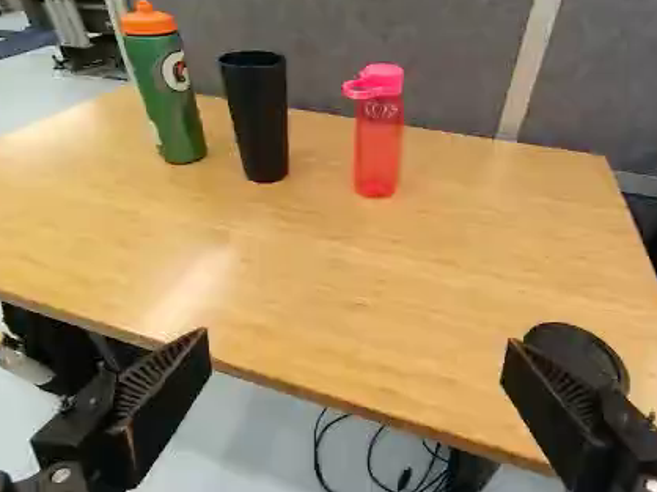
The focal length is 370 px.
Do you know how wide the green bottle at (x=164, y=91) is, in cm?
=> 7.4 cm
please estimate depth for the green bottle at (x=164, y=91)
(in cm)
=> 54.5 cm
